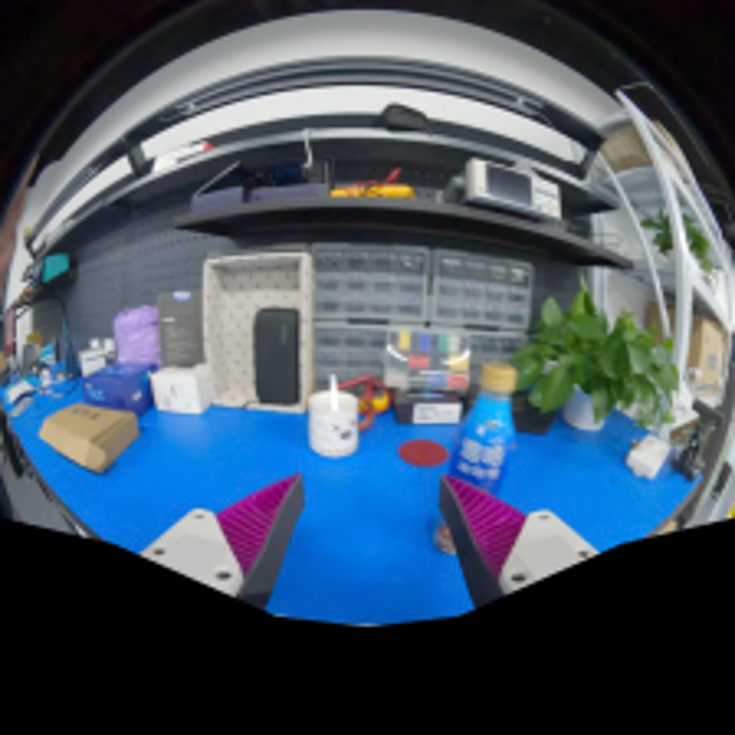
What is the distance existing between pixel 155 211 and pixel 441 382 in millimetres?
1131

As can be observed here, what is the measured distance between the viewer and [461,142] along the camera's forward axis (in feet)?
1.667

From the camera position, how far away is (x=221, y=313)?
0.642m

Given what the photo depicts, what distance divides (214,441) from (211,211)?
47.5 cm

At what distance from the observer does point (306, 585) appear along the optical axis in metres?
0.226

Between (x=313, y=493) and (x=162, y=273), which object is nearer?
(x=313, y=493)

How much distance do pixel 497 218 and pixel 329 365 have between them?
51.6 cm

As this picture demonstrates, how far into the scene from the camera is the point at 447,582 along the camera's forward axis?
23.4 centimetres

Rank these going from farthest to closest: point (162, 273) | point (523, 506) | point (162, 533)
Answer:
point (162, 273) > point (523, 506) > point (162, 533)

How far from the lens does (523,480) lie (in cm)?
39.8

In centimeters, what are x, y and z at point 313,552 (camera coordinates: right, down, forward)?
(-6.4, 21.5, 27.4)

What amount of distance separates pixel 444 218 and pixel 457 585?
62.5 centimetres

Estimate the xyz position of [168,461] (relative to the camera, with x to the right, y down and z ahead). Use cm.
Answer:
(-35.4, 16.8, 39.2)

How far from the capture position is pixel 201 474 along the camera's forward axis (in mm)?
381

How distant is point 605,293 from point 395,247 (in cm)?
82.7

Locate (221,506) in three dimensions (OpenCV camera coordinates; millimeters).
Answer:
(-204, 195, 321)

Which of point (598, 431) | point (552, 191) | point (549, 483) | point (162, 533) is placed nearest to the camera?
point (162, 533)

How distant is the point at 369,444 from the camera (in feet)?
1.688

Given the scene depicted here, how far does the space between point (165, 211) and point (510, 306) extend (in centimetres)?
116.6

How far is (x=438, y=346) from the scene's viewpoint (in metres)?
0.644

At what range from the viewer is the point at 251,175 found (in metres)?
0.574

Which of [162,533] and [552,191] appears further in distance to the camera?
[552,191]

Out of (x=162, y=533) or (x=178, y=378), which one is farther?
(x=178, y=378)
